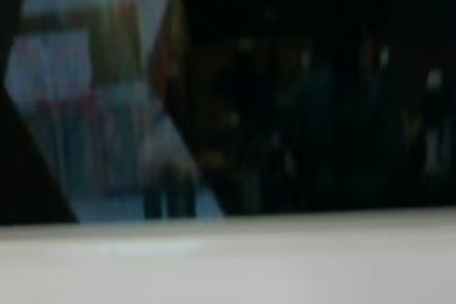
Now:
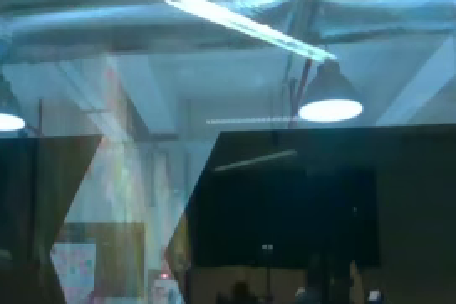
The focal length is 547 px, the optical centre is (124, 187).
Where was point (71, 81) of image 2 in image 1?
out of view
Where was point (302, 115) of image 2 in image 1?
out of view
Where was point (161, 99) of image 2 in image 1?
out of view
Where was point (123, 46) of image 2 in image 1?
out of view
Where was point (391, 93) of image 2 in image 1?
out of view
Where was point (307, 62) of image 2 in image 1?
out of view
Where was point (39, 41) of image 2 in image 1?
out of view
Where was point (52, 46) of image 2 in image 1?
out of view
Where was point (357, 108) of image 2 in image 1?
out of view
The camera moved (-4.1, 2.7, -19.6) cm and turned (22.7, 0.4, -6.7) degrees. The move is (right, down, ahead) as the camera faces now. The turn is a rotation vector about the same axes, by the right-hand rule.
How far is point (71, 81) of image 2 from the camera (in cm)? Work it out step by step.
Same point in image 1: out of view, so can't triangulate
Depth ≈ 98.1 cm
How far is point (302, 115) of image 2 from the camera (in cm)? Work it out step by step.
Same point in image 1: out of view, so can't triangulate
Depth ≈ 89.6 cm
